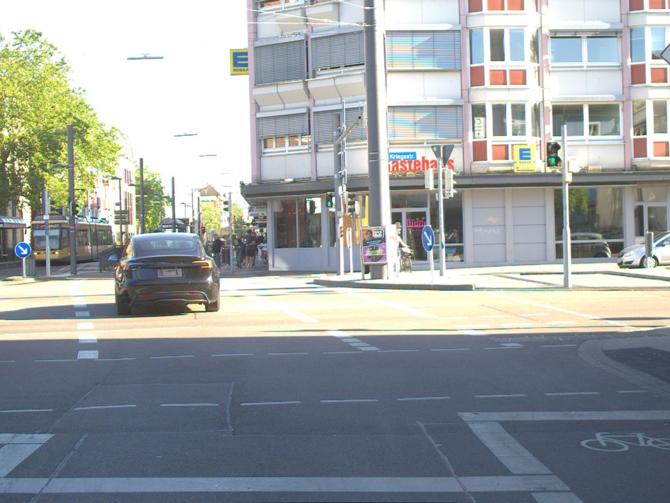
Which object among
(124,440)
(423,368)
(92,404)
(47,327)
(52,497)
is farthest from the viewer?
(47,327)

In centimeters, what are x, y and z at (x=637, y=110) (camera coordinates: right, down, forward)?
(1246, -576, 5900)

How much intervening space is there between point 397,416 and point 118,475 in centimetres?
321

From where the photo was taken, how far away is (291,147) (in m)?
65.8

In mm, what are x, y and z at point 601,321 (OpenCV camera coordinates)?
(4079, 1066, 21956)

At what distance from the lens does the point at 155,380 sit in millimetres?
14193

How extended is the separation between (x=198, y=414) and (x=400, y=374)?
3.58 meters

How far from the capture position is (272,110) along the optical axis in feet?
203

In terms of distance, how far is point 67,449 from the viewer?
9704 mm

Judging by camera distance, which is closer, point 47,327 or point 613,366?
point 613,366

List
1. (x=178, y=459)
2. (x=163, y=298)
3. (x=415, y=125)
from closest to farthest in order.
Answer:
(x=178, y=459)
(x=163, y=298)
(x=415, y=125)

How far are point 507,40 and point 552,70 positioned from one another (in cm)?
377

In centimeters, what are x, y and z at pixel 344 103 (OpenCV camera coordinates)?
(37, -605, 5905)

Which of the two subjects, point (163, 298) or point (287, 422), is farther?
point (163, 298)

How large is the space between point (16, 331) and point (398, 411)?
37.4ft

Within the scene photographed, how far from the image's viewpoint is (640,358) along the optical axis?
1598 centimetres

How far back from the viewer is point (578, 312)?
23.8 m

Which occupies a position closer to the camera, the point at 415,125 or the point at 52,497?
the point at 52,497

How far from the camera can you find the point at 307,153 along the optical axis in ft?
199

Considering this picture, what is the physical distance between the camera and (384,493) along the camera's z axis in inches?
319

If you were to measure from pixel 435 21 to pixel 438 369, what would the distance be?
145ft

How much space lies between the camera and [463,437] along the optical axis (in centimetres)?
1034

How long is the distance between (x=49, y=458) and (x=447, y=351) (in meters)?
8.94
